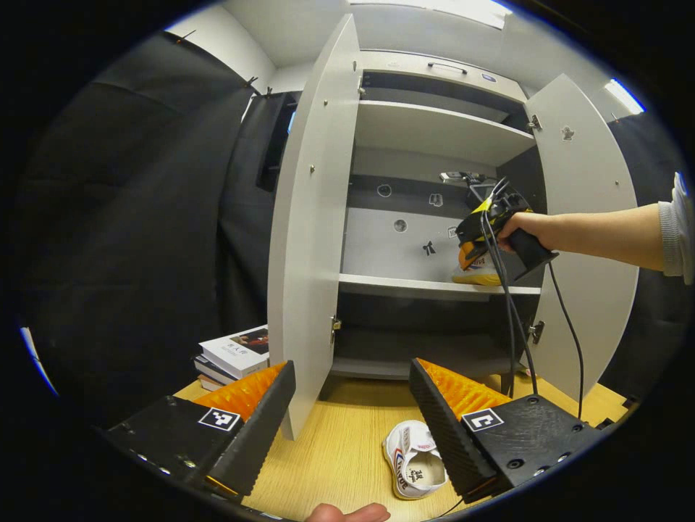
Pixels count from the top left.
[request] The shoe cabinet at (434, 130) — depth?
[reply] 51.4 centimeters, roughly.
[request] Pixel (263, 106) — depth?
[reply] 91.1 centimeters, roughly.
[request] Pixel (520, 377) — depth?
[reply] 46.0 centimeters, roughly.
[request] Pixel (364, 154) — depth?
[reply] 68.3 centimeters, roughly.
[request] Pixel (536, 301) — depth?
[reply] 39.4 centimeters, roughly.
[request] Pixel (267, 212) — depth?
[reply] 84.1 centimeters, roughly.
